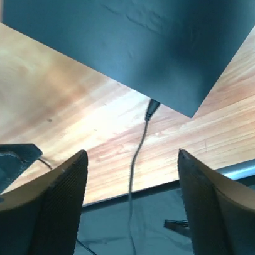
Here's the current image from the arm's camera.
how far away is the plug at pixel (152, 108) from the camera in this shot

About 0.20 metres.

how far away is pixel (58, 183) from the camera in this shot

About 0.10 metres.

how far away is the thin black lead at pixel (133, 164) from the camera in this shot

About 0.25 metres.

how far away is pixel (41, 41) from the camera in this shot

About 0.18 metres.

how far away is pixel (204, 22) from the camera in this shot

About 0.14 metres.

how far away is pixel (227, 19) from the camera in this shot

About 0.13 metres.

